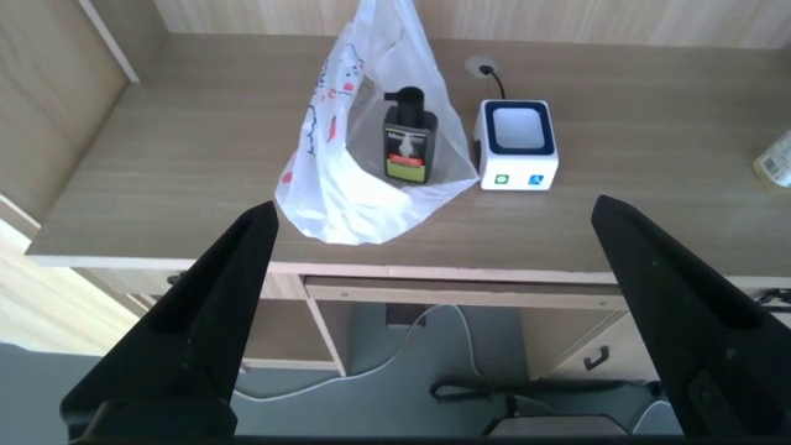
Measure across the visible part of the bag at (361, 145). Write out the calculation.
Real size ≈ 23.6 cm
Endpoints: (327, 59), (398, 236)
Size in the image = √((398 - 327)² + (236 - 59)²) = 191 px
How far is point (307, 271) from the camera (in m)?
0.498
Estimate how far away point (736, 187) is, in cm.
55.7
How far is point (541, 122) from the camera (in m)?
0.533
